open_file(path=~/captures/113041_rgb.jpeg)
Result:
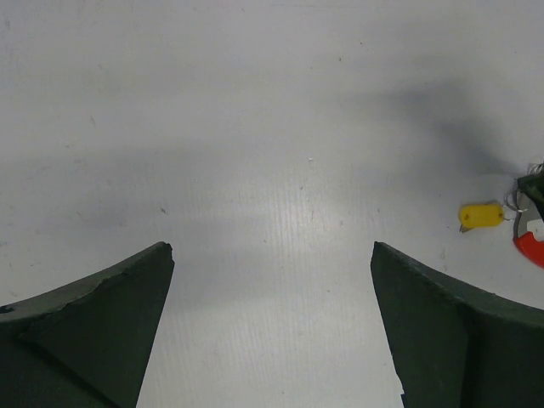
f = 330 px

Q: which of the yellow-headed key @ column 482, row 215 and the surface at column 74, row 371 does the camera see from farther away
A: I'd go with the yellow-headed key @ column 482, row 215.
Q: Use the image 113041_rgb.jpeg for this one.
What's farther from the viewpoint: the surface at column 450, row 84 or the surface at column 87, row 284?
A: The farther one is the surface at column 450, row 84.
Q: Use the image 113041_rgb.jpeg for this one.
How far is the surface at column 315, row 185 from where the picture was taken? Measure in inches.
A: I'd say 11.9 inches.
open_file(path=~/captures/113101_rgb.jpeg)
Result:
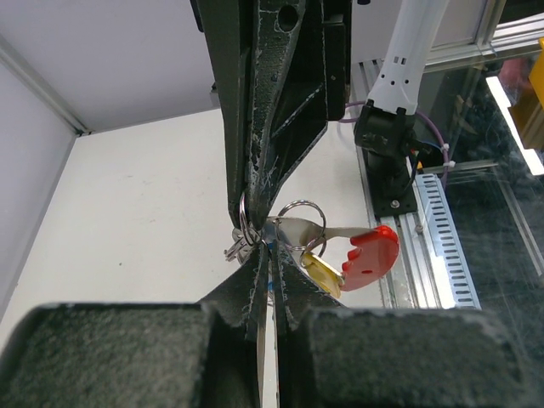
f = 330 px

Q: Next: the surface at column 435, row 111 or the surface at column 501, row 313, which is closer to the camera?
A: That's the surface at column 501, row 313.
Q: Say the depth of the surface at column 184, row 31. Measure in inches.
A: Close to 26.7 inches.
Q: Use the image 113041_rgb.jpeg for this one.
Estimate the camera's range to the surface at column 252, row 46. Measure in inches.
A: The depth is 11.4 inches.
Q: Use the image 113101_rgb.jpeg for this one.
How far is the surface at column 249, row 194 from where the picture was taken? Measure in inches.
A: Somewhere near 5.2 inches.
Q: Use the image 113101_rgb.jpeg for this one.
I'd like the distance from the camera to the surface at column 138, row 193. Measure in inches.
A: It's about 28.2 inches away.
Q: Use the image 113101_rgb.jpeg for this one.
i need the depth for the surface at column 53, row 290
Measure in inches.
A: Estimated at 25.1 inches.
